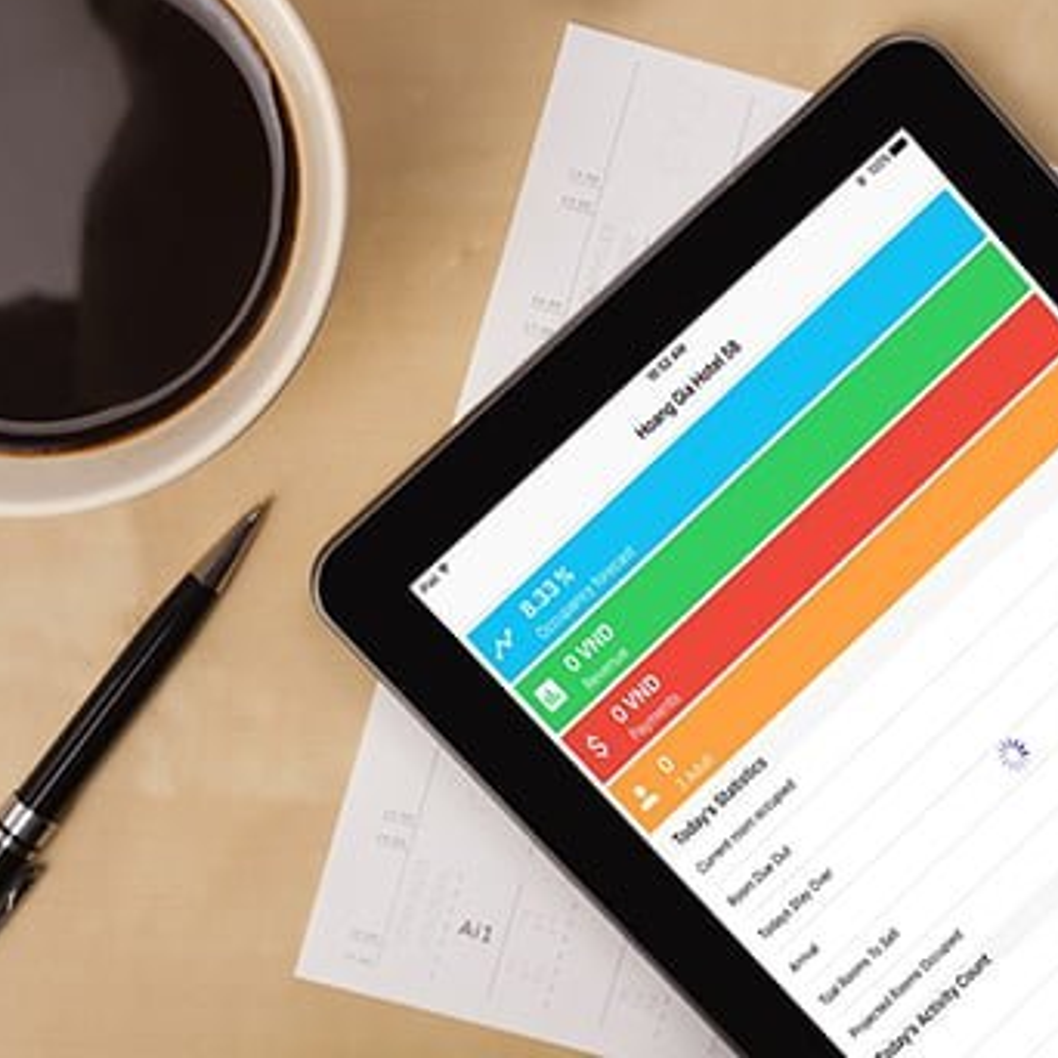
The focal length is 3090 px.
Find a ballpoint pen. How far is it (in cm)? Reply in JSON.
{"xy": [41, 802], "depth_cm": 61.7}
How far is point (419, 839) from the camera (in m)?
0.63
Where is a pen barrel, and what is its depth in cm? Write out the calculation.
Pixel: (116, 700)
Opposite edges: (32, 808), (202, 586)
Size in pixels = sqrt((202 - 32)^2 + (808 - 586)^2) = 280 px
Physical size: about 5.6 cm
Depth = focal length * physical size / size in pixels = 3090 * 5.6 / 280 = 61.8 cm
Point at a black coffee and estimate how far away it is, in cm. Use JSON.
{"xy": [29, 187], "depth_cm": 58.1}
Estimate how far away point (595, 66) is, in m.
0.62
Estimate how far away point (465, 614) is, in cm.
58.9
